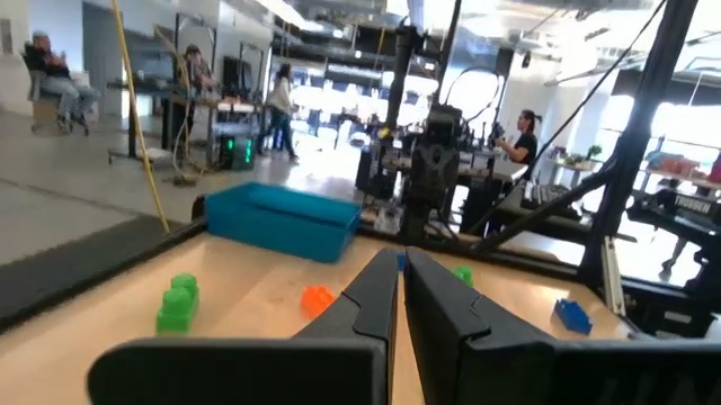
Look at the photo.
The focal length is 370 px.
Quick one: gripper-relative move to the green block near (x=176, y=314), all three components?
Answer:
The green block near (x=176, y=314) is 0.205 meters left, 0.179 meters down and 0.218 meters forward.
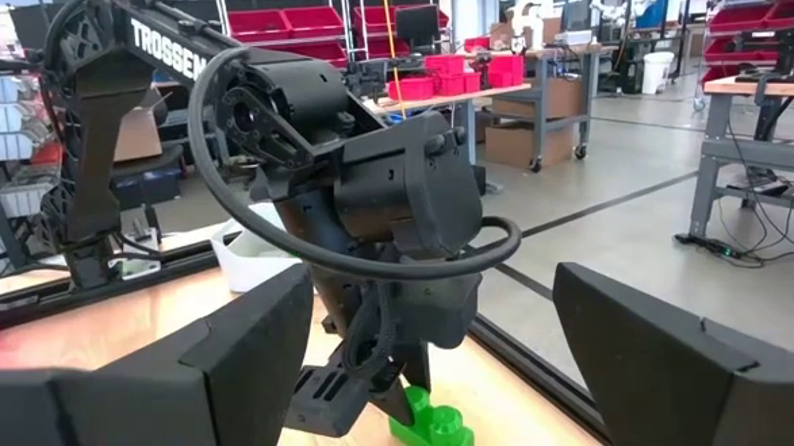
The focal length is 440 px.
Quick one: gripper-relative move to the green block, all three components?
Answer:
The green block is 0.024 meters right, 0.211 meters down and 0.149 meters forward.
